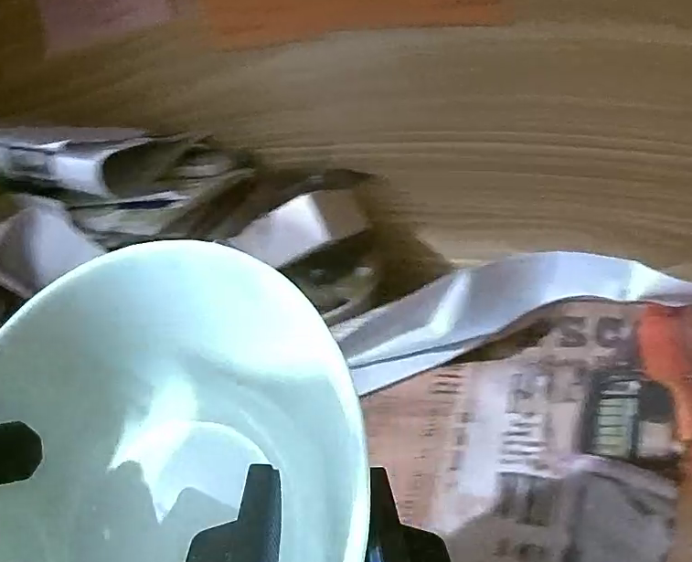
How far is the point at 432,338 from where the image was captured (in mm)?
358

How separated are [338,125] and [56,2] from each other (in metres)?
0.281

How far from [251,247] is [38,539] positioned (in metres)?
0.247

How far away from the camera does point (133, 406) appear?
0.170 metres

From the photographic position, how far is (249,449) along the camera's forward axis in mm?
156

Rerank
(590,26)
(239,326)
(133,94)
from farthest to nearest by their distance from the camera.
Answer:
(133,94) → (590,26) → (239,326)

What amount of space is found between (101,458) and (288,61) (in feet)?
0.984

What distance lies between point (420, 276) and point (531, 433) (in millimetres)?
164

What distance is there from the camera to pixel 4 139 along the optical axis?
32.8 cm

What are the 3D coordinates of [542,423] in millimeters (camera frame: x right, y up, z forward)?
(112, -78, 298)

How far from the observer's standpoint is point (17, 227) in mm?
333

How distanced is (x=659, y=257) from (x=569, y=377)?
0.109 metres

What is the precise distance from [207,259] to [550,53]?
0.261m

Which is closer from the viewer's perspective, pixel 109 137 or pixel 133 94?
pixel 109 137

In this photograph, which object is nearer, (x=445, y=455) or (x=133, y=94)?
(x=445, y=455)

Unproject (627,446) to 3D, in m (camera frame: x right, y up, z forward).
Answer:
(0.155, -0.085, 0.270)

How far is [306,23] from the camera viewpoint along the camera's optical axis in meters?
0.354

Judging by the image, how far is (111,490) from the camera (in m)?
0.161

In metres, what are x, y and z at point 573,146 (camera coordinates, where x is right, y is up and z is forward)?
(0.144, 0.088, 0.332)

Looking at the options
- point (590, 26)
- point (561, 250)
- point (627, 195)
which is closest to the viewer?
point (590, 26)

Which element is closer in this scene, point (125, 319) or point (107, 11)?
point (125, 319)

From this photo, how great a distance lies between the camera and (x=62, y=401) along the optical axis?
0.166 m

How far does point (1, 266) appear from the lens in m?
0.327
